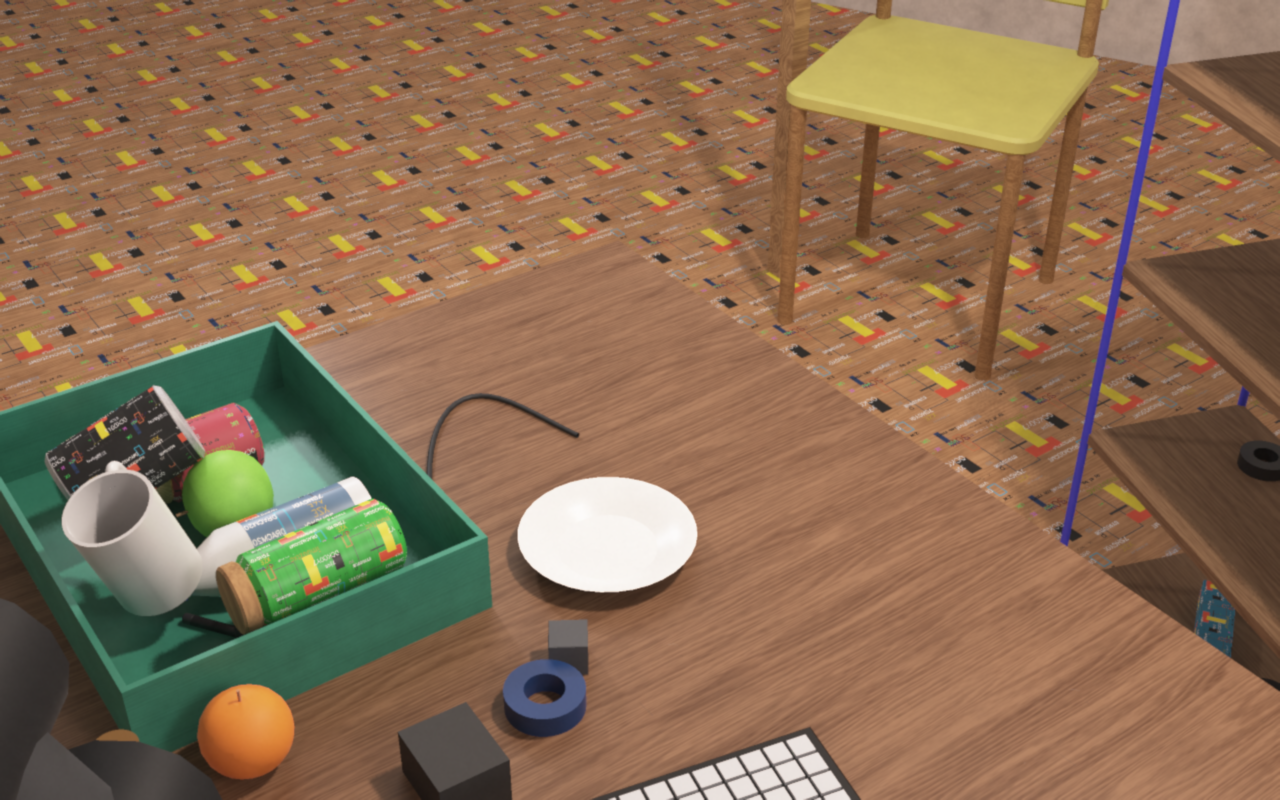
ok so the plate at 607,534 and the mug at 140,556, which one is further away from the camera in this shot
Use a full sentence.
When the plate at 607,534 and the mug at 140,556 are compared by camera distance, the farther is the plate.
Estimate depth: the spot at pixel 289,378. Roughly is fine. Use a full sentence.
In this image, the depth of the spot at pixel 289,378 is roughly 5 feet.
Does the spot at pixel 547,251 or the jar at 311,565 sit farther from the camera? Use a full sentence.
Of the pair the spot at pixel 547,251 and the jar at 311,565, the one farther out is the spot at pixel 547,251.
